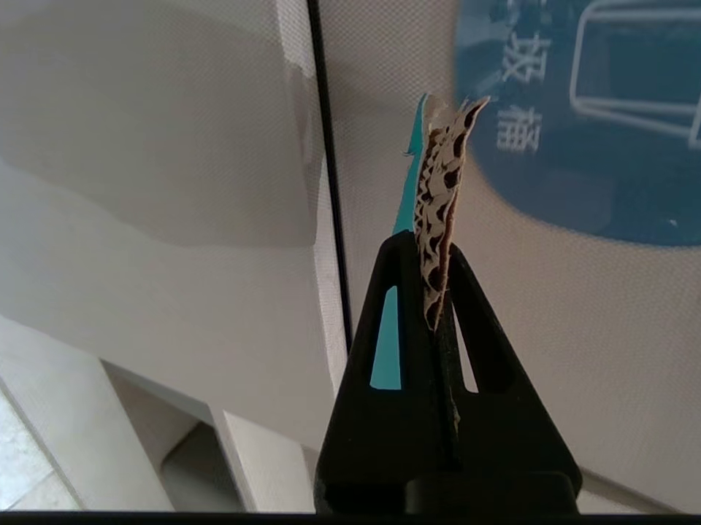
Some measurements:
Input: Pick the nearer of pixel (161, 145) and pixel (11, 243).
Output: Pixel (161, 145).
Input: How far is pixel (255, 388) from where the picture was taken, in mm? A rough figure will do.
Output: 239 mm.
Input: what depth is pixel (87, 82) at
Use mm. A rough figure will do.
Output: 167 mm.
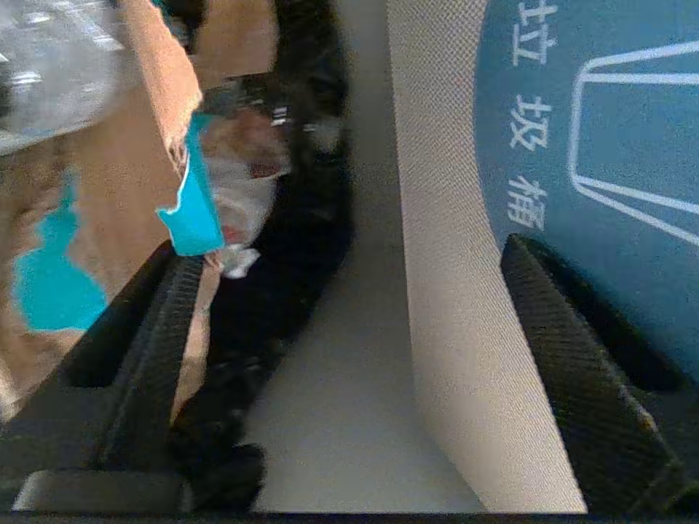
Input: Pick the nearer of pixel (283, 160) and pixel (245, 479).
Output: Pixel (245, 479).
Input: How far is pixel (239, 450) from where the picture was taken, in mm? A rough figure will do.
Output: 279 mm.
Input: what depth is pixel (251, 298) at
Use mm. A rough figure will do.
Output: 392 mm.
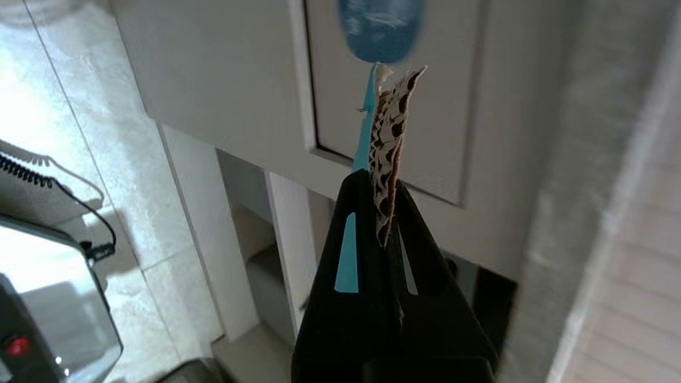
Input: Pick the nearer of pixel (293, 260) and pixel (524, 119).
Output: Pixel (524, 119).
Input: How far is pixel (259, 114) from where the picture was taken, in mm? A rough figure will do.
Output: 424 mm.
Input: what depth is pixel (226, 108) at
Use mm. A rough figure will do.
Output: 469 mm.
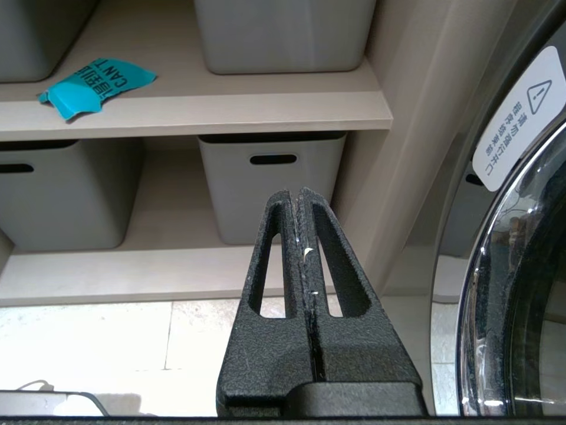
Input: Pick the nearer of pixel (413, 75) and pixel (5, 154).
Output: Pixel (413, 75).
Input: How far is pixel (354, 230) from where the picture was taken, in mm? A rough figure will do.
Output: 711 mm.
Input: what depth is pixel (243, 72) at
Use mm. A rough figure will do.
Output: 544 mm.
